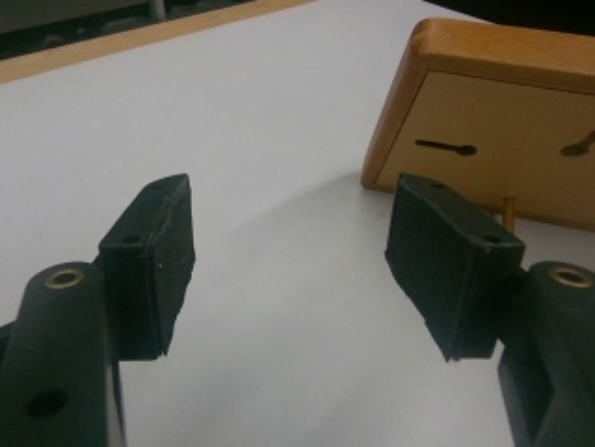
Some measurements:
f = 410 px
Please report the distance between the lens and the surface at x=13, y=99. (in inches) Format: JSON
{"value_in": 12.0}

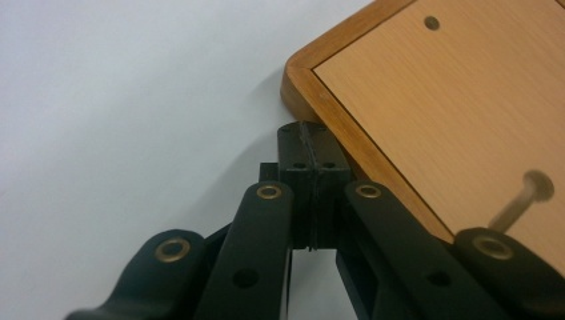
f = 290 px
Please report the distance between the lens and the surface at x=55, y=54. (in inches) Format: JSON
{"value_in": 4.6}

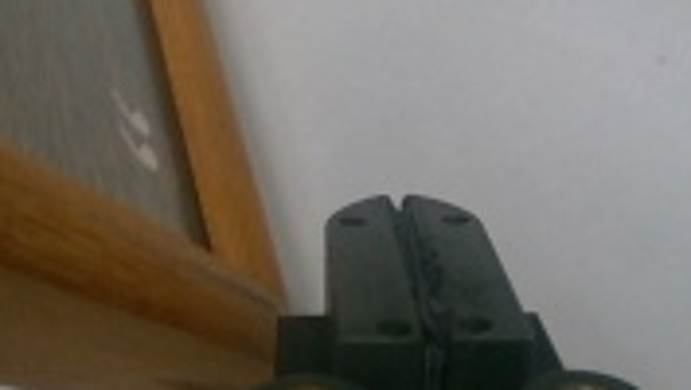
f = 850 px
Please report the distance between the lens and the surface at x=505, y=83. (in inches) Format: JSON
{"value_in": 6.0}

